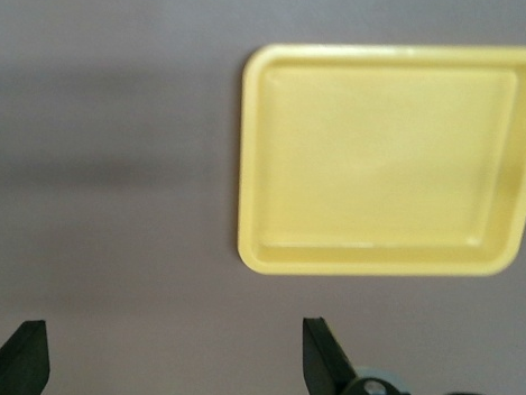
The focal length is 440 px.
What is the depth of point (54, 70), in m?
0.475
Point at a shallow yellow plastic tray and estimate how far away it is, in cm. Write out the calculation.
Position in the image: (393, 156)
Opposite edges: (397, 274), (399, 46)
Span in the image = √((399 − 397)² + (274 − 46)²) = 228 px
True span ≈ 26.4 cm
Distance = focal length × true span ÷ span in the image = 440 × 26.4 ÷ 228 = 50.9 cm
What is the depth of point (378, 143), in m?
0.500
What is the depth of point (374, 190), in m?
0.517
